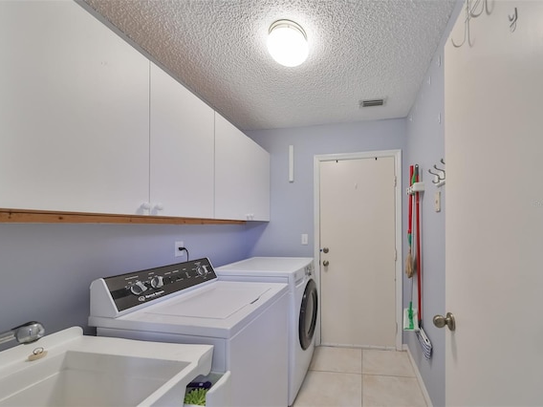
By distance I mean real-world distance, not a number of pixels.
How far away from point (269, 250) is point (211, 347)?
227 cm

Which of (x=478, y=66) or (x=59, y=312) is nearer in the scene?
(x=478, y=66)

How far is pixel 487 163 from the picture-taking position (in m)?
0.78

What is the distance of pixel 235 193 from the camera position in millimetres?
2378

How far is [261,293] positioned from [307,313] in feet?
2.87

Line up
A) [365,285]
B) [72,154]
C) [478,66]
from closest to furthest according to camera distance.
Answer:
[478,66]
[72,154]
[365,285]

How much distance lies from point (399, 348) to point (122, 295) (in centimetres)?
277

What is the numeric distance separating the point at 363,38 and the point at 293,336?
1972 mm

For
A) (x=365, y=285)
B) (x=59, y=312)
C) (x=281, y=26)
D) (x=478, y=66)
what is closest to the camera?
(x=478, y=66)

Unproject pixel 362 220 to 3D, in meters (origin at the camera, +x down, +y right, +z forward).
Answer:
(0.18, 0.95, 3.17)

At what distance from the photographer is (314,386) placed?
2425 millimetres

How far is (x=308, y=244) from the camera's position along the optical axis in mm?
3267

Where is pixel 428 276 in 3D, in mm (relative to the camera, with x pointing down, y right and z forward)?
(510, 1093, 2122)

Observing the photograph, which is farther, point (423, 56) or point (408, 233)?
point (408, 233)

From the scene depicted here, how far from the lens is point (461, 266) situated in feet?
3.13

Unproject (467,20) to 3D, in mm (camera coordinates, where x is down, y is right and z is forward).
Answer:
(-526, 562, 877)

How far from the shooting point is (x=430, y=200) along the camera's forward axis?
2.04 m

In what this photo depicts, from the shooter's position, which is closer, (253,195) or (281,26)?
(281,26)

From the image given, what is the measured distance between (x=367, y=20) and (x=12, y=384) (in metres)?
2.12

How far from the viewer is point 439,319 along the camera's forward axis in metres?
1.03

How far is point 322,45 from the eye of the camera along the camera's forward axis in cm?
179

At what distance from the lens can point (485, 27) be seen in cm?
77

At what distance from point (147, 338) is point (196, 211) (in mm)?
749
